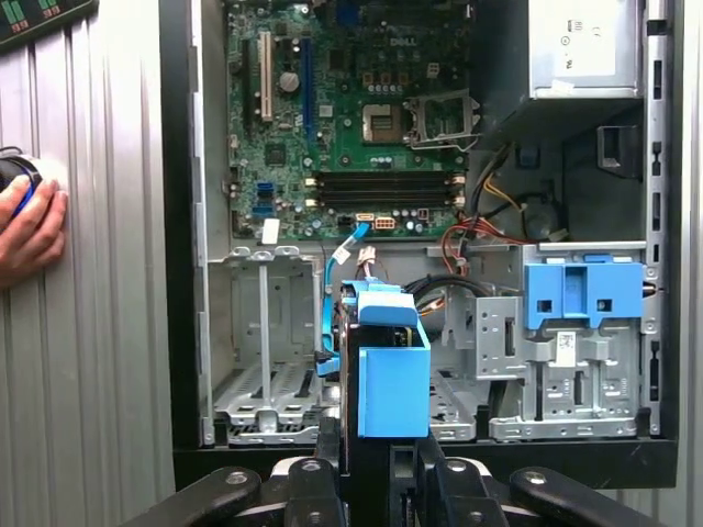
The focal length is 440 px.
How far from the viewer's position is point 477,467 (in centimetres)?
11.3

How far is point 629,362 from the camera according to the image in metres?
0.312

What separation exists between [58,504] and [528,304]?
1.771ft

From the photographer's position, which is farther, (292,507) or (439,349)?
(439,349)

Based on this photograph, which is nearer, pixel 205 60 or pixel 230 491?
pixel 230 491

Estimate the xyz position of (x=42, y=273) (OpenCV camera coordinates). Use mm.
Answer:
(-338, 5, 469)

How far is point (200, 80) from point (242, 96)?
15.0cm

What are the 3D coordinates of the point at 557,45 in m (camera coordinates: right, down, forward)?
(0.147, -0.160, 0.307)

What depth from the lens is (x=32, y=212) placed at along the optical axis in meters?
0.424

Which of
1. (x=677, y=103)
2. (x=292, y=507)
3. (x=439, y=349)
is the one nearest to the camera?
(x=292, y=507)

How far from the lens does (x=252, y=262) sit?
0.323 meters

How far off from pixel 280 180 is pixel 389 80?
0.491 ft

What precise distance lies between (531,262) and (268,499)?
0.259 metres

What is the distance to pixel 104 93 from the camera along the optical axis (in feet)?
1.520

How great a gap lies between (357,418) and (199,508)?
4.7cm

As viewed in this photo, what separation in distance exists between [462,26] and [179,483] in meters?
0.479

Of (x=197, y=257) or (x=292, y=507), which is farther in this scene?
(x=197, y=257)

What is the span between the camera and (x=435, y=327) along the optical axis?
18.37 inches

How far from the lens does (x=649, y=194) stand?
302 mm

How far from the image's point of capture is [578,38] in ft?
1.008

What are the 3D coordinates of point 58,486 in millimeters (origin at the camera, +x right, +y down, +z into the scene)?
(-327, 243, 479)

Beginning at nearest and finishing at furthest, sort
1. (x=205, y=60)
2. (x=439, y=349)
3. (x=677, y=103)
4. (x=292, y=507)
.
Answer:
1. (x=292, y=507)
2. (x=677, y=103)
3. (x=205, y=60)
4. (x=439, y=349)

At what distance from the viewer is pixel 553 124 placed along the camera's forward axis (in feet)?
1.223
